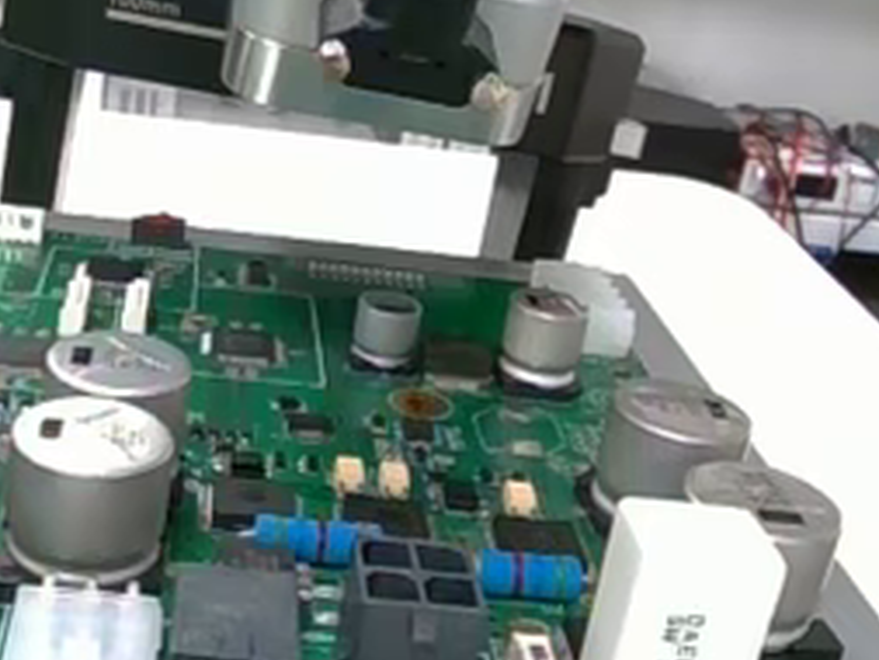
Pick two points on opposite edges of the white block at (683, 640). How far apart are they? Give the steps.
Physical span: about 1.6 cm
Opposite edges: (593, 620), (759, 657)
Apparent span = sqrt((759 - 593)^2 + (657 - 620)^2) = 170 px
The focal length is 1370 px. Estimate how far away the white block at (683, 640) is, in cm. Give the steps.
Depth = focal length * physical span / apparent span = 1370 * 1.6 / 170 = 12.9 cm
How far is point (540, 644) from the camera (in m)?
0.149
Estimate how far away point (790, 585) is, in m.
0.152
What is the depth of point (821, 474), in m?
0.532
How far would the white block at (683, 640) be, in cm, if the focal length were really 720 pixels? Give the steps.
Depth = focal length * physical span / apparent span = 720 * 1.6 / 170 = 6.8 cm
